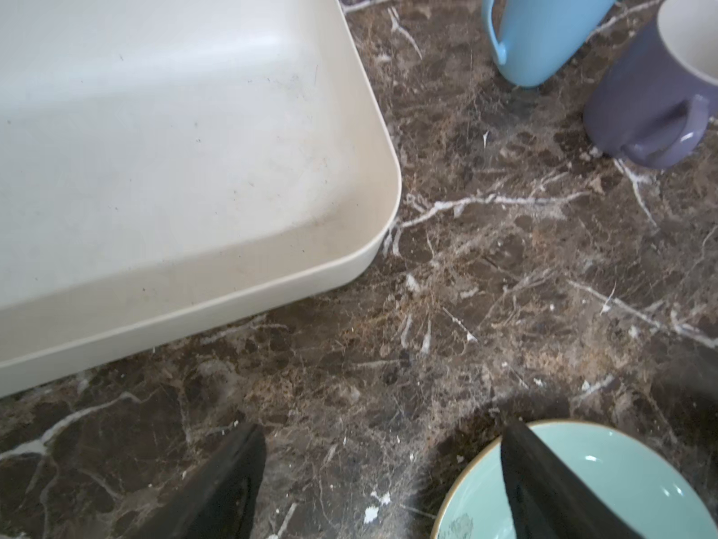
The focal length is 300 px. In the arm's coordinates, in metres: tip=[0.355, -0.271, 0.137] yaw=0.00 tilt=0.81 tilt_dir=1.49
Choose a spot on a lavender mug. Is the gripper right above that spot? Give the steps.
Lavender mug: pixel (700, 55)
Where the gripper would land: (363, 411)
Offset right in the picture ≈ 0.274 m
Offset up in the picture ≈ 0.255 m
Picture right, in the arm's axes = (cos(yaw), sin(yaw)) = (cos(0.00), sin(0.00)) = (1.000, 0.000)
Picture up, in the arm's axes = (-sin(yaw), cos(yaw)) = (0.000, 1.000)
Move = offset right × picture right + offset up × picture up = 0.274 × (1.000, 0.000) + 0.255 × (0.000, 1.000) = (0.274, 0.255) m
Goal = tip + move = (0.355, -0.271) + (0.274, 0.255) = (0.629, -0.016) m
Length of the move = √(0.274² + 0.255²) = 0.374 m
Lined up (within 0.02 m)? 0.374 ≥ 0.02, so no
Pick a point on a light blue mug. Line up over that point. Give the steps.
Light blue mug: pixel (544, 28)
Where the gripper would land: (363, 411)
Offset right in the picture ≈ 0.142 m
Offset up in the picture ≈ 0.270 m
Picture right, in the arm's axes = (cos(yaw), sin(yaw)) = (cos(0.00), sin(0.00)) = (1.000, 0.000)
Picture up, in the arm's axes = (-sin(yaw), cos(yaw)) = (0.000, 1.000)
Move = offset right × picture right + offset up × picture up = 0.142 × (1.000, 0.000) + 0.270 × (0.000, 1.000) = (0.142, 0.270) m
Goal = tip + move = (0.355, -0.271) + (0.142, 0.270) = (0.497, -0.001) m
Length of the move = √(0.142² + 0.270²) = 0.305 m
Lined up already (within 0.02 m)? 0.305 ≥ 0.02, so no
